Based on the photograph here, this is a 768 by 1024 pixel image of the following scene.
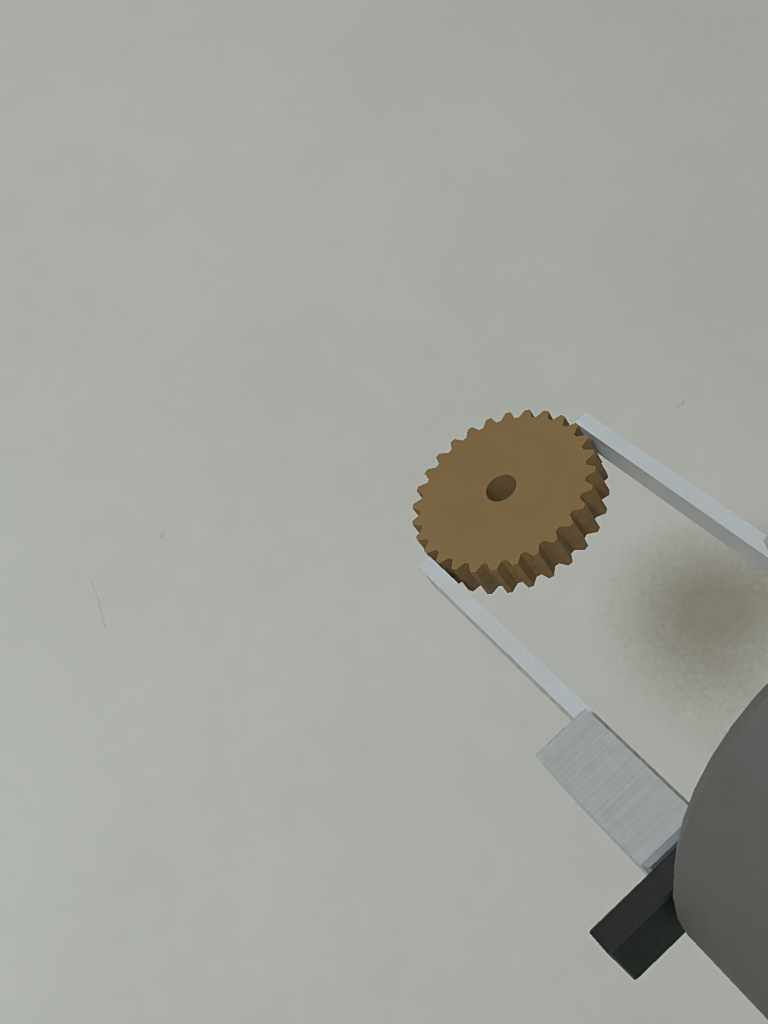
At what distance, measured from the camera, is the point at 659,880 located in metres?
0.23

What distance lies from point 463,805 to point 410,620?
0.219ft

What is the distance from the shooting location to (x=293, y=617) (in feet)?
1.52

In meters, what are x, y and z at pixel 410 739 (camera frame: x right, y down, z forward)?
(0.009, 0.079, 0.457)

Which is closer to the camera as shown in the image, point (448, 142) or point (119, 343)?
point (119, 343)

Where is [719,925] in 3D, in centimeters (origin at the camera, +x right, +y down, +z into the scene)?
(5.4, 6.7, 21.4)

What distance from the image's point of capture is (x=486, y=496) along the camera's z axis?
1.023 feet

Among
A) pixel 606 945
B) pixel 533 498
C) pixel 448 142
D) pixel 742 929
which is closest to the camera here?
pixel 742 929

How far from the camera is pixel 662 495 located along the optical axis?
0.30 m

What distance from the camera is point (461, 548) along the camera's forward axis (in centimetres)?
30.6

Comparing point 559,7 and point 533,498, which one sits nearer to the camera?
point 533,498

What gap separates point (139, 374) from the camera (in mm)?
484

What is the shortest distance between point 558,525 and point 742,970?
0.11 metres

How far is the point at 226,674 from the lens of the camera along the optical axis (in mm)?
457

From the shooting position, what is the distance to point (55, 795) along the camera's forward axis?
44.0cm

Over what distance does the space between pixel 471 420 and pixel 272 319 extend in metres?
0.08

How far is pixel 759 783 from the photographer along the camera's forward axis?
205 millimetres

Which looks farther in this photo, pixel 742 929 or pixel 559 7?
pixel 559 7

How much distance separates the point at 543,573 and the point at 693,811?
9.5cm

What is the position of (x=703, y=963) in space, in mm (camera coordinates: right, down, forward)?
(108, 153, 445)

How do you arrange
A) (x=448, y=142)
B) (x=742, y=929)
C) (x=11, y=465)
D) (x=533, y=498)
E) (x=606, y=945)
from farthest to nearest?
(x=448, y=142)
(x=11, y=465)
(x=533, y=498)
(x=606, y=945)
(x=742, y=929)

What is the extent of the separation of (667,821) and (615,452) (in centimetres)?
9.5

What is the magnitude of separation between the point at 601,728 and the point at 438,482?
88 millimetres
